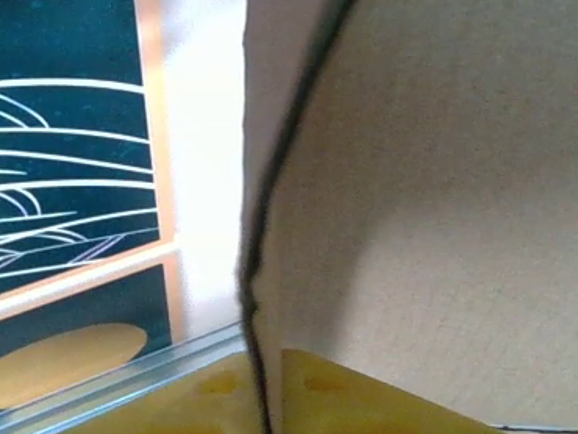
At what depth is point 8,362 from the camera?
1.768 feet

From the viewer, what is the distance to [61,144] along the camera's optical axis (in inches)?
12.68

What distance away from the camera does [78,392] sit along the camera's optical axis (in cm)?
65.8

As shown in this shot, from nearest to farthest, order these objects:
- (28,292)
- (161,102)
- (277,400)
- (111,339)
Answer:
1. (277,400)
2. (161,102)
3. (28,292)
4. (111,339)

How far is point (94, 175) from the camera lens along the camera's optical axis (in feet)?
1.18

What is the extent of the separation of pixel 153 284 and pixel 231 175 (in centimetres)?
15.4

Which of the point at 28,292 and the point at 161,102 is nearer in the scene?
the point at 161,102

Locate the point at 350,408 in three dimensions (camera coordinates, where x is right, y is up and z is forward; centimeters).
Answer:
(0.7, -2.2, 7.5)

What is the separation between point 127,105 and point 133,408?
0.27m

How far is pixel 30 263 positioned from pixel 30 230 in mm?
42

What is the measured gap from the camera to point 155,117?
13.30 inches

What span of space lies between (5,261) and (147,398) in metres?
0.36

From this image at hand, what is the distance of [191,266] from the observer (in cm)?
53.2

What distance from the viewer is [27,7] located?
240 millimetres

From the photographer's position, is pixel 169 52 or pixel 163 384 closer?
pixel 169 52

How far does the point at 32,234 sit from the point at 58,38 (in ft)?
0.54

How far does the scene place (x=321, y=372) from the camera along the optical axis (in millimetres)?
85

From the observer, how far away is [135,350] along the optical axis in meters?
0.65

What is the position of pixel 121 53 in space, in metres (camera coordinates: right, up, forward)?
(-0.080, 0.078, 0.285)

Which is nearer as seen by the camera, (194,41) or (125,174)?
(194,41)

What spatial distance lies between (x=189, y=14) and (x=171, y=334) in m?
0.45

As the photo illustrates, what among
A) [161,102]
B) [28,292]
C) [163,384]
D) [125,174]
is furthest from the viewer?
[163,384]

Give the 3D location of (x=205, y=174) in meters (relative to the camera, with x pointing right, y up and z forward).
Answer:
(-0.056, 0.029, 0.412)
